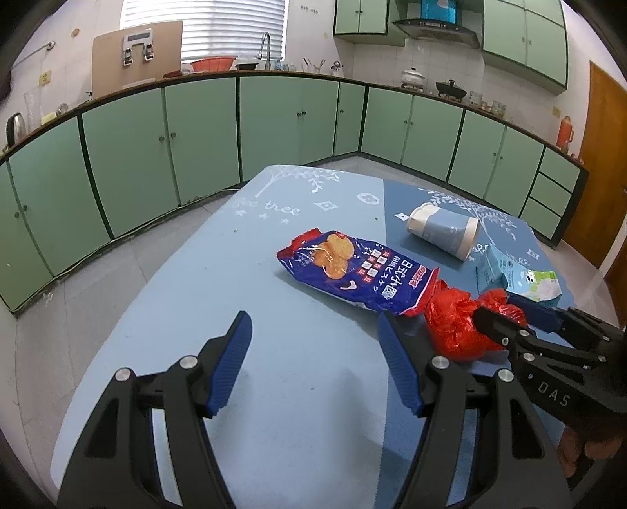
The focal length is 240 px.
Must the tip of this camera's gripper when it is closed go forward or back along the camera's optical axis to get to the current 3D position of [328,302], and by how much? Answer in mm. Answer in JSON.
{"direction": "forward", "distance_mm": 59}

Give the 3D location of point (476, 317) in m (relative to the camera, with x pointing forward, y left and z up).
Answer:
(0.132, -0.108, -0.041)

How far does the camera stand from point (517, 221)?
0.348 meters

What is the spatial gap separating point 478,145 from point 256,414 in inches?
83.30

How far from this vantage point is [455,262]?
0.239 m

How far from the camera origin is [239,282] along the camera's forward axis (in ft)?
0.658

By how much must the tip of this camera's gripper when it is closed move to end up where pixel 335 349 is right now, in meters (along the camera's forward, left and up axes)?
(0.027, -0.014, -0.029)

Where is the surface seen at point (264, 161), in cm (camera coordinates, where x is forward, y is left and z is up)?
(147.5, 33.7, 62.9)

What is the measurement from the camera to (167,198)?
3.595 feet

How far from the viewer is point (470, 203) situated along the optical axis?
368mm

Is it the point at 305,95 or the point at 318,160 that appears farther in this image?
the point at 318,160

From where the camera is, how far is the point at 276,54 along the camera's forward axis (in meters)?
1.503

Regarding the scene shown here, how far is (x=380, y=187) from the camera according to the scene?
1.211 feet

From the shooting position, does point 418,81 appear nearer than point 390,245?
No

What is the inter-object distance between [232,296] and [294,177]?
0.249 m

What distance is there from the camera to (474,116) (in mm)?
1338

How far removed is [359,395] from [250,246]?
0.172 metres

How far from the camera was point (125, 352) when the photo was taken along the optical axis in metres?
0.133

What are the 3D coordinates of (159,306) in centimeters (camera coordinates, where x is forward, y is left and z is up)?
(17.1, 13.3, -4.2)

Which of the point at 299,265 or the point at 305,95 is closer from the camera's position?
the point at 299,265

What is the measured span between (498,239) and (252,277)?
0.345m

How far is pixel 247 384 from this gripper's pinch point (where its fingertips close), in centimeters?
6.3

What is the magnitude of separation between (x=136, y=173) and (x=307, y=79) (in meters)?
1.230

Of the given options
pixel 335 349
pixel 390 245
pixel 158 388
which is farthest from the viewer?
pixel 390 245

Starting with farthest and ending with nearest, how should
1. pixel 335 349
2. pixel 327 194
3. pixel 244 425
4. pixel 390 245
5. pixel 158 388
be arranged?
pixel 327 194
pixel 390 245
pixel 335 349
pixel 244 425
pixel 158 388

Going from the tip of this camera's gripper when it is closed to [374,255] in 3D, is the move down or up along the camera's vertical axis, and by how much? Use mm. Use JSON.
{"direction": "up", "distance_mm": 37}

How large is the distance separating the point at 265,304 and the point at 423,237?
17.7 cm
